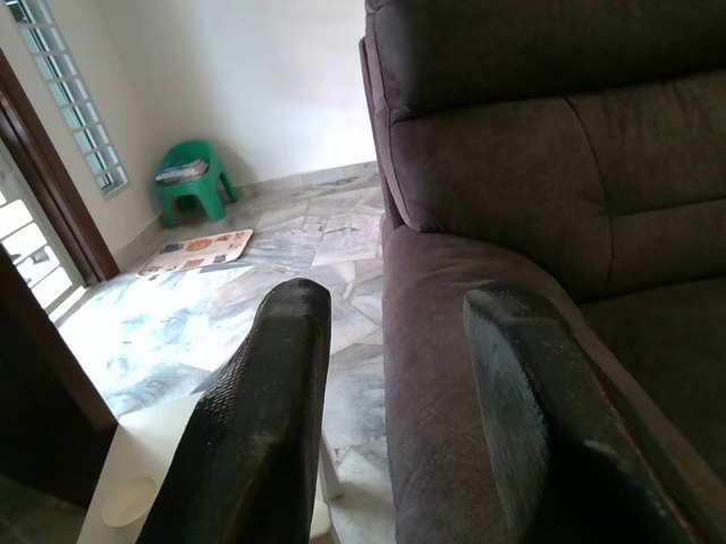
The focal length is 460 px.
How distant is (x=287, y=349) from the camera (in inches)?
2.72

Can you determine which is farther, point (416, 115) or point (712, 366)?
point (416, 115)

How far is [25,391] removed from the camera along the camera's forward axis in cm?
83.3

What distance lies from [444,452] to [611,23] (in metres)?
0.63

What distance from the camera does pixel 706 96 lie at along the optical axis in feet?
2.26

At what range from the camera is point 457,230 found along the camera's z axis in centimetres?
71.8

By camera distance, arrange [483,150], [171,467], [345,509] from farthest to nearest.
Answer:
1. [345,509]
2. [483,150]
3. [171,467]

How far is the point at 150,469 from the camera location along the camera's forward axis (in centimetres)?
73.1

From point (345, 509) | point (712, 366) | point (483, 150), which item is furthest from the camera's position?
point (345, 509)

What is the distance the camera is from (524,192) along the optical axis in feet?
2.24

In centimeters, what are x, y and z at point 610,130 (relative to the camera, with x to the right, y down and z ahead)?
(37.2, -20.8, 68.4)

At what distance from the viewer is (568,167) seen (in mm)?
682

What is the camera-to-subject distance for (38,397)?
2.719 feet

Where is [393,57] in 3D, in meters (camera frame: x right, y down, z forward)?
(0.043, -0.321, 0.690)

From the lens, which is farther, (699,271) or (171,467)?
(699,271)

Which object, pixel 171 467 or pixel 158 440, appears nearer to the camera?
pixel 171 467

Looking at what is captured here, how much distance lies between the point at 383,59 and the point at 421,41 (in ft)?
0.23

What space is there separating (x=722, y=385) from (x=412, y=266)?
39.9 centimetres

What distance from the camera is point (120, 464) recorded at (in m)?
0.76

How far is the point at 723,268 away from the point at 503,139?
0.43m

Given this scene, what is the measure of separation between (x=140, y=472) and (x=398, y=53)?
0.77 meters

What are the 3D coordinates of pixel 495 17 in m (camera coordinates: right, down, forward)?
(0.183, -0.353, 0.637)

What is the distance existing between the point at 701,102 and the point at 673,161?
98 mm
